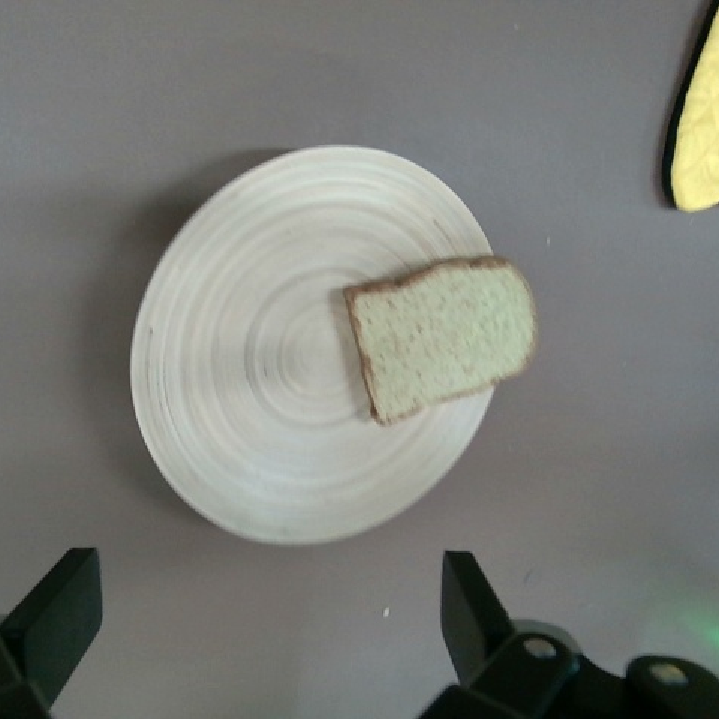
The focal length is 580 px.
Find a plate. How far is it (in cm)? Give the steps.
Pixel: (258, 376)
Opposite edges: (308, 149), (312, 543)
Span in the image = √((312 - 308)² + (543 - 149)²) = 394 px
True span ≈ 30.0 cm
Distance = focal length · true span / span in the image = 580 · 30.0 / 394 = 44.2 cm
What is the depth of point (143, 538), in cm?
46.2
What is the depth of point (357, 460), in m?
0.493
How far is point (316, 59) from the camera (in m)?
0.409
